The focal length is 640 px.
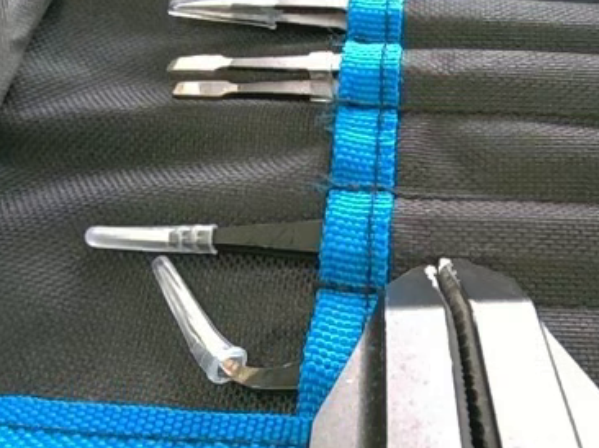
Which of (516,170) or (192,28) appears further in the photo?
(192,28)

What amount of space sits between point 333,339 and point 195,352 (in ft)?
0.075

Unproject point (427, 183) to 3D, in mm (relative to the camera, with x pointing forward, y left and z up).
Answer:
(115, -24, 7)

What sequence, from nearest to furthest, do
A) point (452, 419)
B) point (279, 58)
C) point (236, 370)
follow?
point (452, 419), point (236, 370), point (279, 58)

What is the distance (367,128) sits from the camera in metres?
0.121

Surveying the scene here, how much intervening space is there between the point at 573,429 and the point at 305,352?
0.049m

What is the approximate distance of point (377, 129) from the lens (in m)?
0.121

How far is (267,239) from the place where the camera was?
11.3cm

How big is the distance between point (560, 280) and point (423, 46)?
0.057m

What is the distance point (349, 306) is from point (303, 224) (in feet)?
0.057

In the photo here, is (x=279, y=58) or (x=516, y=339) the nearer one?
(x=516, y=339)

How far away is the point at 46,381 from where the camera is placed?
0.108 metres

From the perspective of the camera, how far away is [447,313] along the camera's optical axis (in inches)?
3.07

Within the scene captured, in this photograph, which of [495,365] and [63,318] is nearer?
[495,365]

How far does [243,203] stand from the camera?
11.9 cm

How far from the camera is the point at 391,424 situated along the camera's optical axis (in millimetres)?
61

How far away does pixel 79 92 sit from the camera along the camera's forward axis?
13.9cm

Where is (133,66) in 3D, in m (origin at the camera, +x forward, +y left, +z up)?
(0.143, 0.035, 0.034)

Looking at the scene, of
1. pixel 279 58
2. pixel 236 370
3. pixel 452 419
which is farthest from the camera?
pixel 279 58

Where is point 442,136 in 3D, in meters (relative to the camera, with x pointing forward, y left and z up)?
(0.119, -0.027, 0.017)

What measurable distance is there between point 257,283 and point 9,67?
0.077m

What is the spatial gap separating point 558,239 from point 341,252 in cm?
3.7

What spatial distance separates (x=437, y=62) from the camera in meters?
0.126
